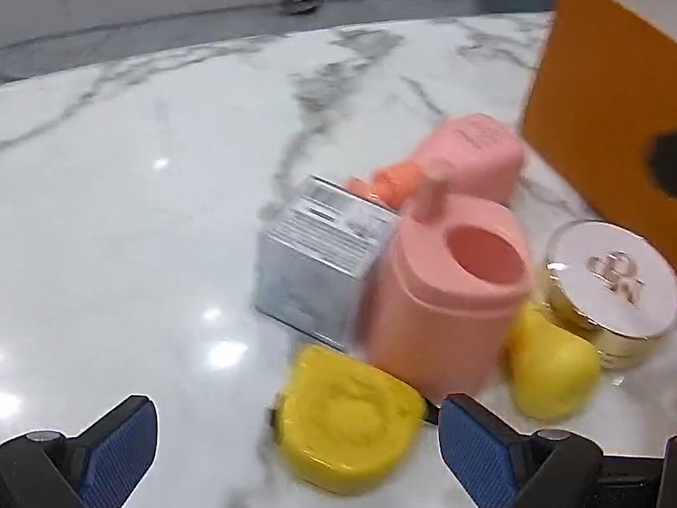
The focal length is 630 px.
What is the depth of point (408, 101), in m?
0.402
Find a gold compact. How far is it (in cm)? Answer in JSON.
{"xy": [615, 288], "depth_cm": 26.1}
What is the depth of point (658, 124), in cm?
27.8
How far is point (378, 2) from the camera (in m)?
1.393
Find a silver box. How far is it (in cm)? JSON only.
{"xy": [324, 261], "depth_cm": 23.9}
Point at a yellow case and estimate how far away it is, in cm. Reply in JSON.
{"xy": [344, 430], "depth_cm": 22.3}
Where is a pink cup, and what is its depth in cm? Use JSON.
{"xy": [451, 298], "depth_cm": 20.6}
